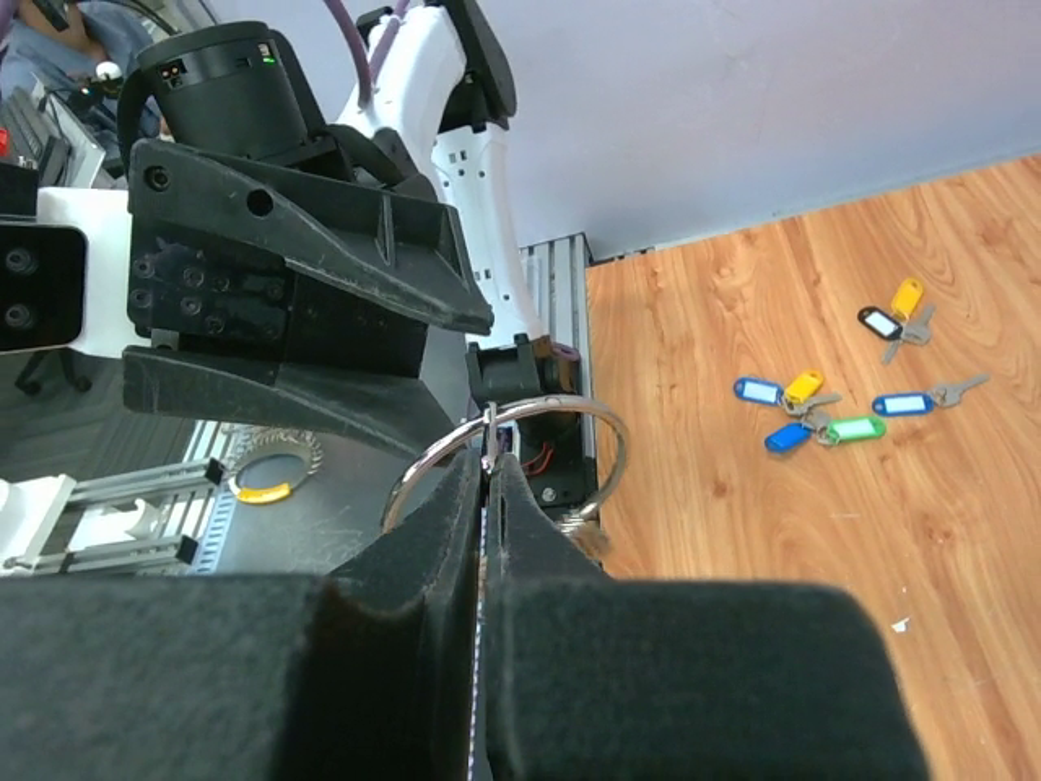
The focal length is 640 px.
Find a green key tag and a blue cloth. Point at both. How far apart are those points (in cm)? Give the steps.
Green key tag: at (851, 430), depth ≈ 56.9 cm
Blue cloth: at (34, 57), depth ≈ 137.9 cm
Difference across the image ≈ 155.8 cm
Depth difference = 137.9 - 56.9 = 81.0 cm
Straight-line distance = √(difference across the image² + depth difference²) = √(155.8² + 81.0²) = 175.6 cm
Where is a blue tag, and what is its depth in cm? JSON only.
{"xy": [895, 405], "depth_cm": 57.1}
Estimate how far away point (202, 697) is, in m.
0.030
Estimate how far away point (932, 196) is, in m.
0.703
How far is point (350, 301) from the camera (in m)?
0.227
